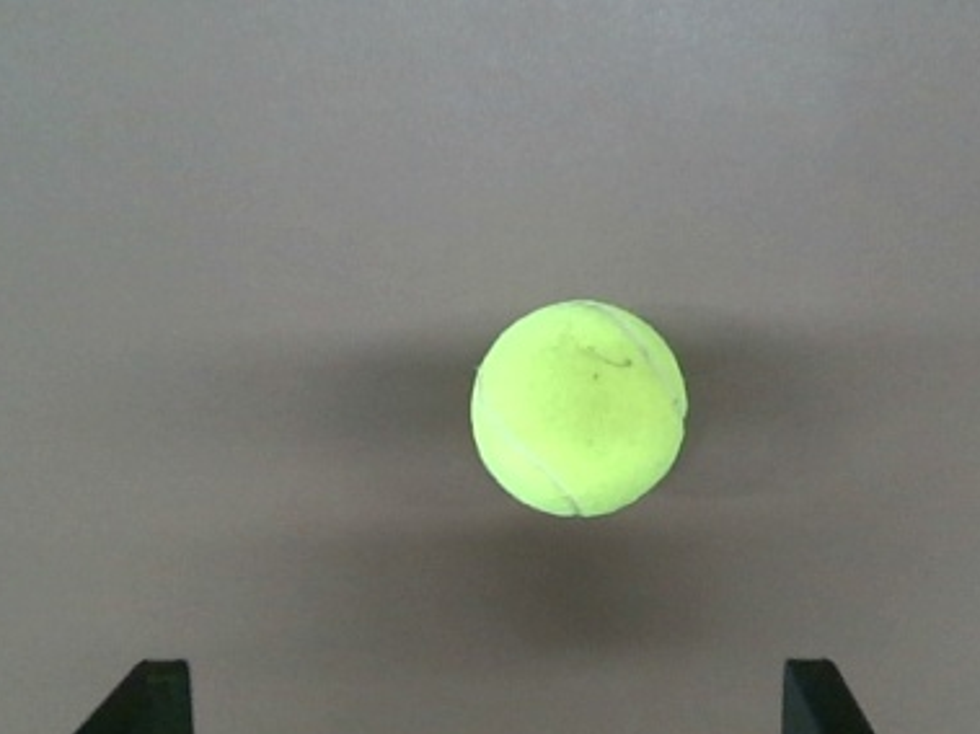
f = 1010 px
Work out how much the end effector should move sideways and vertically to point at the tennis ball at [577, 396]. In mm, please.
17 millimetres to the right and 22 millimetres up in the gripper's frame.
How far is the tennis ball at [577, 396] beyond where the jaws currently end, along the gripper axis? In mm, please.
132 millimetres along the approach axis.
